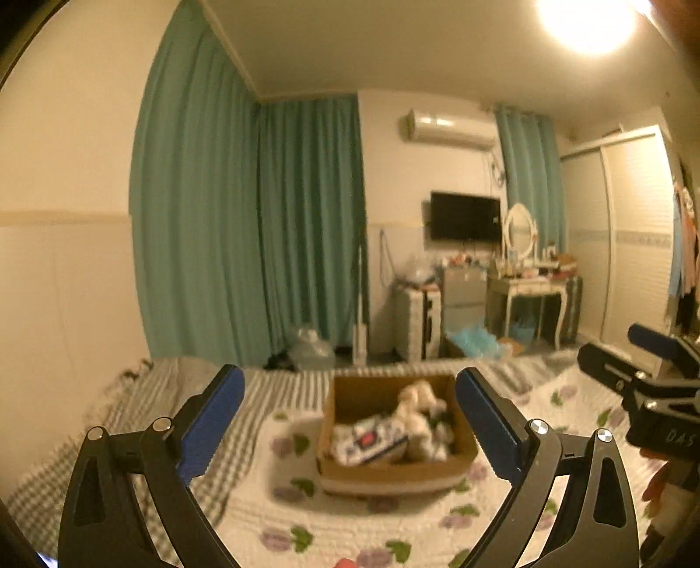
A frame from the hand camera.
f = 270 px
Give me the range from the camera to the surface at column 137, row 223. In this image, the depth of the surface at column 137, row 223 is roughly 659 mm.
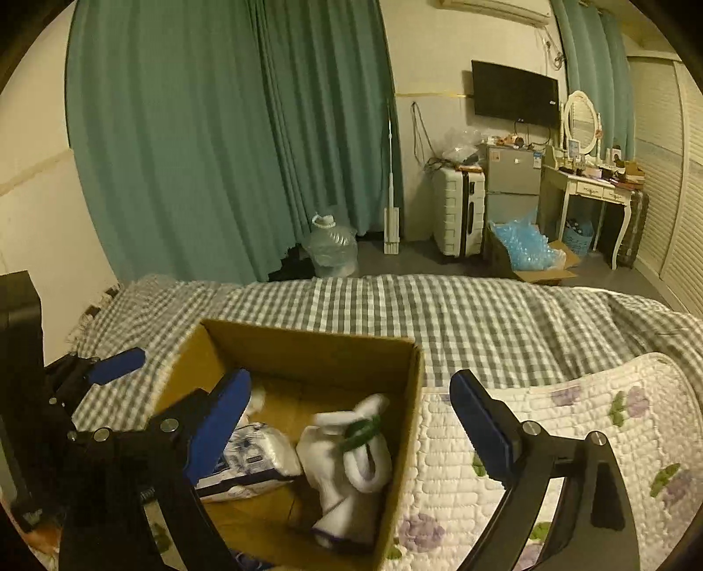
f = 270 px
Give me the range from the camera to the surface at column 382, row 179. In this image, the depth of the surface at column 382, row 179 is roughly 1897 mm.
